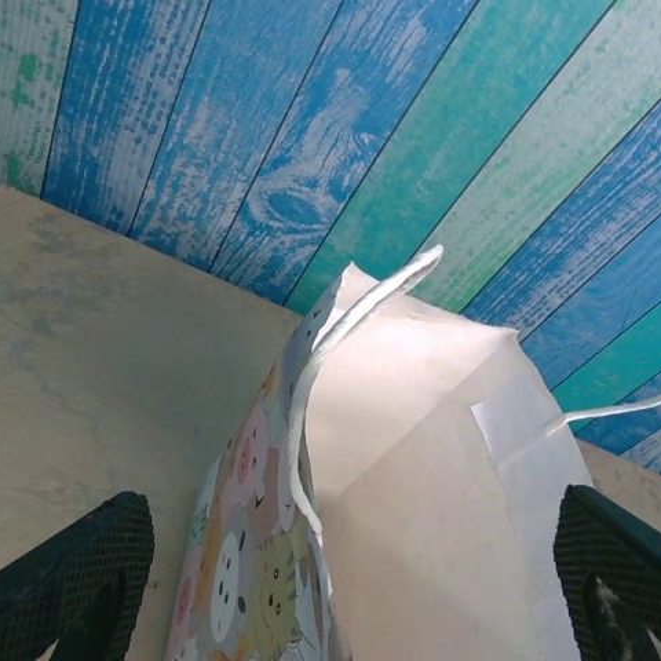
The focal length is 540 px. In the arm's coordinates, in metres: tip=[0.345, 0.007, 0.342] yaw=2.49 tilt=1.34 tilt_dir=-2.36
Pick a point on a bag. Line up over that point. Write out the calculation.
Bag: pixel (393, 519)
Going straight down, the gripper lands: below the picture
Error right in the picture ≈ 0.154 m
Error up in the picture ≈ 0.141 m
Picture right, in the arm's axes = (cos(yaw), sin(yaw)) = (cos(2.49), sin(2.49)) = (-0.795, 0.606)
Picture up, in the arm's axes = (-sin(yaw), cos(yaw)) = (-0.606, -0.795)
Move = error right × picture right + error up × picture up = 0.154 × (-0.795, 0.606) + 0.141 × (-0.606, -0.795) = (-0.208, -0.019) m
Target = tip + move = (0.345, 0.007) + (-0.208, -0.019) = (0.137, -0.012) m
Distance to move = √((-0.208)² + (-0.019)²) = 0.209 m
Already lined up (within 0.02 m)? 0.209 ≥ 0.02, so no
